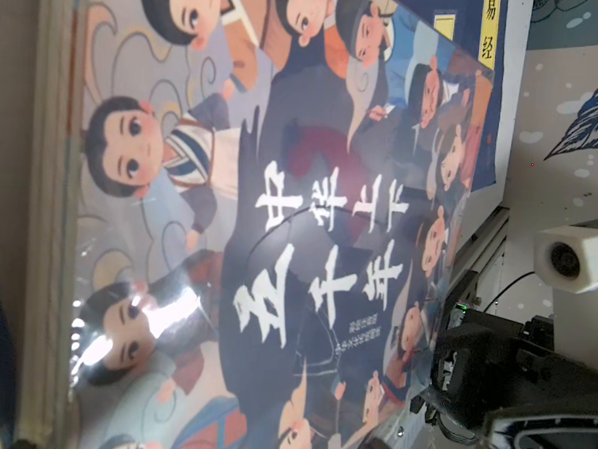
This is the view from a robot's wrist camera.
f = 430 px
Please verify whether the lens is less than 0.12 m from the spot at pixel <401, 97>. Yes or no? No.
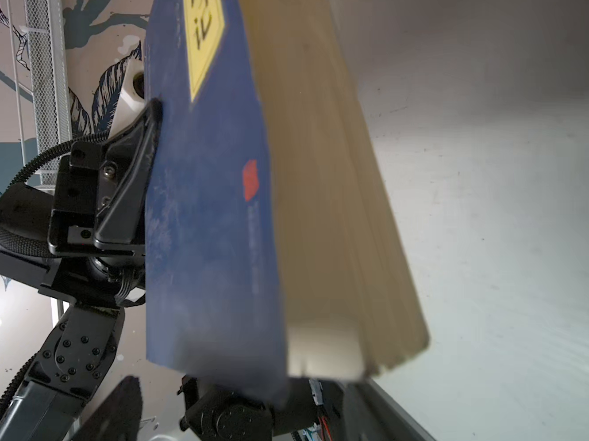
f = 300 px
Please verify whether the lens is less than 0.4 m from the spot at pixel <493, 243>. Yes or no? Yes.
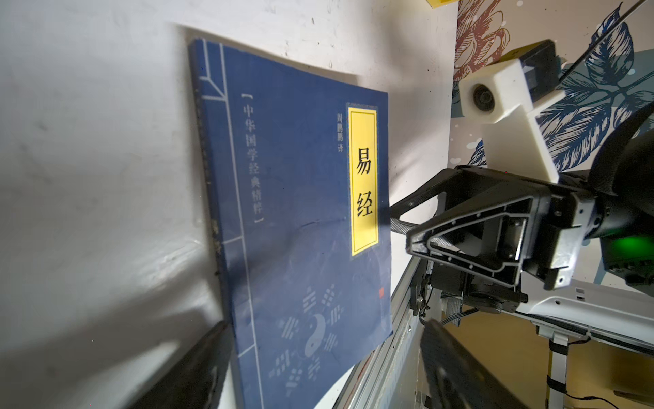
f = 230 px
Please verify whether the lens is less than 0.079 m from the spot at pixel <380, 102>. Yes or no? No.
